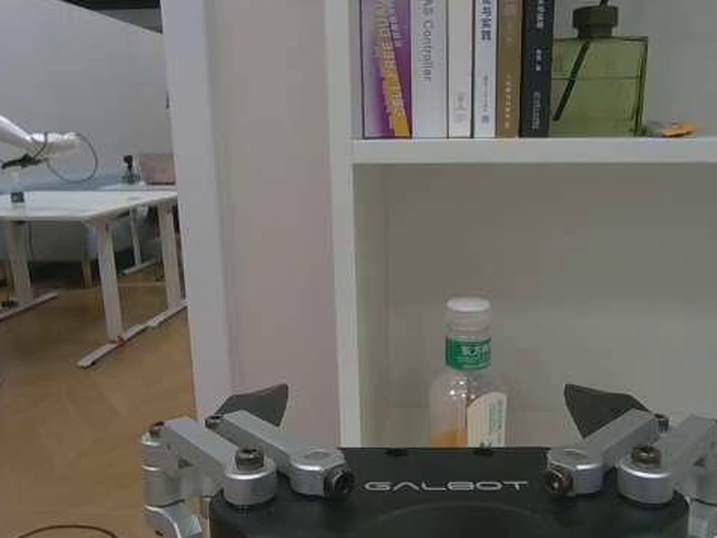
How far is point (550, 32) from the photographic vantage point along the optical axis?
472 mm

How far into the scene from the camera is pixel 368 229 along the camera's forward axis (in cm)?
56.1

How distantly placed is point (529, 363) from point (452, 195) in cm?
23.4

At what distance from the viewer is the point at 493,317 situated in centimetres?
72.6

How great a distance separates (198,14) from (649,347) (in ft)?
2.200

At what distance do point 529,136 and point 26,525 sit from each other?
6.224 ft

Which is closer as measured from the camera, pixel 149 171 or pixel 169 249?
pixel 169 249

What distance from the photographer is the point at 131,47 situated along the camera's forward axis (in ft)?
17.730

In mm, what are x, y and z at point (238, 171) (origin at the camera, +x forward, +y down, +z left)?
(739, -121, 147)

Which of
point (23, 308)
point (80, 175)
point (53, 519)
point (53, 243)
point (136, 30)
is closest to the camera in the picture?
point (53, 519)

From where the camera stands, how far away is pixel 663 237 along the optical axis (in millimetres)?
672

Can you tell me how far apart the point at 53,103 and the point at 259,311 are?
451.0cm

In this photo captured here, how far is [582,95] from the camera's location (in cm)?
53.7

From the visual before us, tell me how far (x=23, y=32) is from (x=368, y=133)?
15.516 feet

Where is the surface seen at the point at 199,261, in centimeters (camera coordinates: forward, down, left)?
(76.6, -1.0, 20.1)

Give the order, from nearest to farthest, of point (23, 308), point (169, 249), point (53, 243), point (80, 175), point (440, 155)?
point (440, 155), point (169, 249), point (23, 308), point (53, 243), point (80, 175)

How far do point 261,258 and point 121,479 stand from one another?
1.534 metres

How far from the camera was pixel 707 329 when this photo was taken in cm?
68.9

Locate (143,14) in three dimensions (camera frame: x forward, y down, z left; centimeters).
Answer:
(572.8, -243.7, 204.6)

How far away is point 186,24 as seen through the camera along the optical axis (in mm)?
699

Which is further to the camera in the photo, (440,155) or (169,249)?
(169,249)

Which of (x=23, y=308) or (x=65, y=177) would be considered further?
(x=65, y=177)

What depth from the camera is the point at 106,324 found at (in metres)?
3.460
